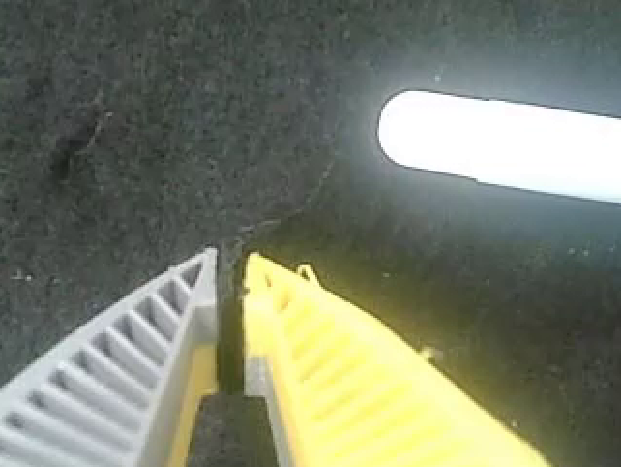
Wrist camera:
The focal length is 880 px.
The distance from the camera to pixel 113,363 is 11.2 cm.
The picture puts pixel 242,192 at a depth of 15.0 cm.
The real-world distance between pixel 142,90 and pixel 82,227 is approximately 2.6 cm.
The range from the camera to pixel 82,227 is 15.3 cm.
Looking through the camera, pixel 194,194 is about 15.1 cm away.
A straight line from pixel 260,190 to pixel 113,363 would be 4.7 cm long.
The camera is separated from pixel 142,90 by 15.1 cm.
